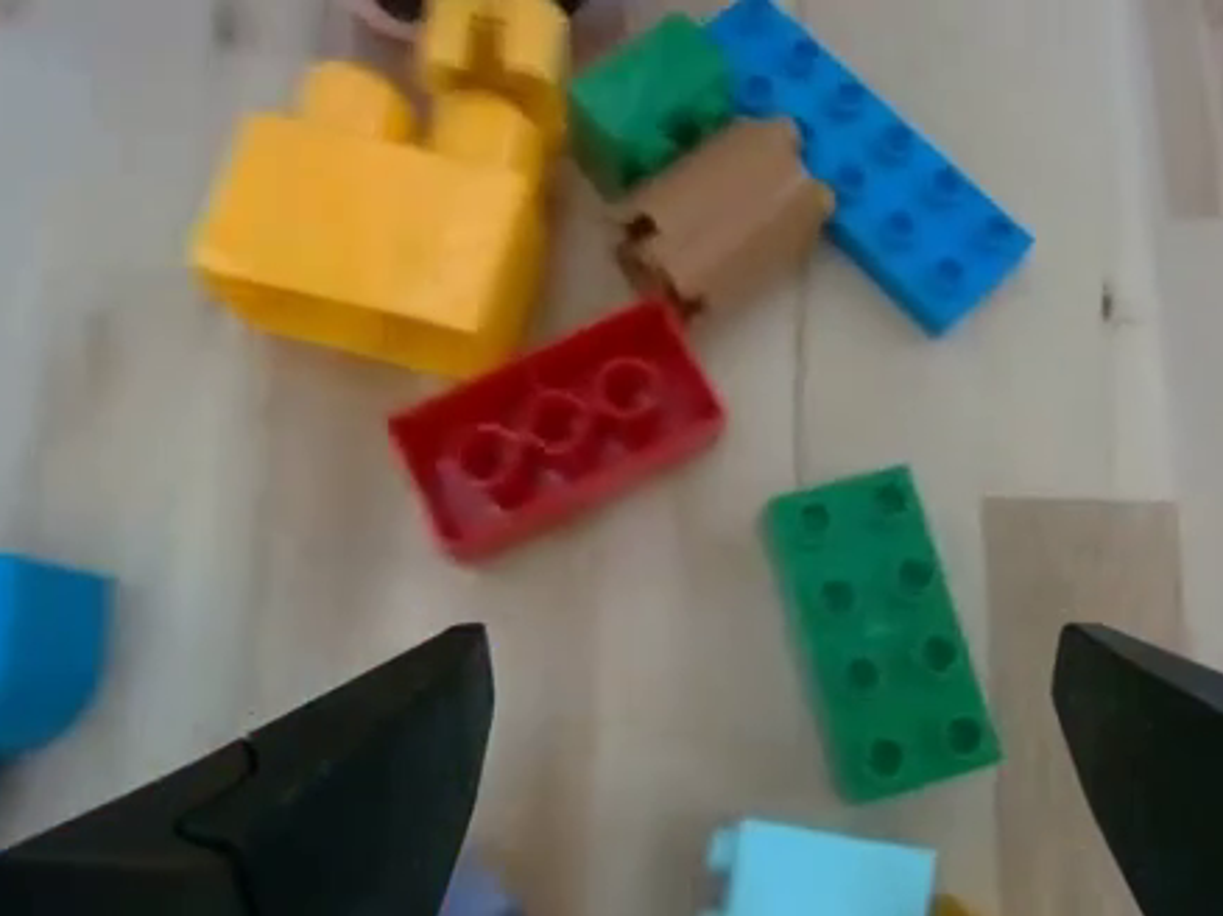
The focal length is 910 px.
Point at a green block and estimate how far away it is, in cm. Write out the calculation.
Position in the image: (883, 629)
Edge pixels: (835, 481), (921, 785)
Size in pixels = sqrt((921 - 835)**2 + (785 - 481)**2) = 316 px
True size ~ 6.3 cm
Distance = focal length * true size / size in pixels = 910 * 6.3 / 316 = 18.1 cm
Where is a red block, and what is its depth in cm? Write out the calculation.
Position in the image: (554, 423)
Edge pixels: (423, 496), (695, 366)
Size in pixels = sqrt((695 - 423)**2 + (496 - 366)**2) = 301 px
True size ~ 6.3 cm
Distance = focal length * true size / size in pixels = 910 * 6.3 / 301 = 19.0 cm
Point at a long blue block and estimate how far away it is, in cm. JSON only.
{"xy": [878, 160], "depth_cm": 21.6}
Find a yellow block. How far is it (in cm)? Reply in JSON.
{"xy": [375, 227], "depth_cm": 18.5}
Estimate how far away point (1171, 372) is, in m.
0.220
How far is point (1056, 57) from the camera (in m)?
0.238
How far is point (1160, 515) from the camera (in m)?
0.211
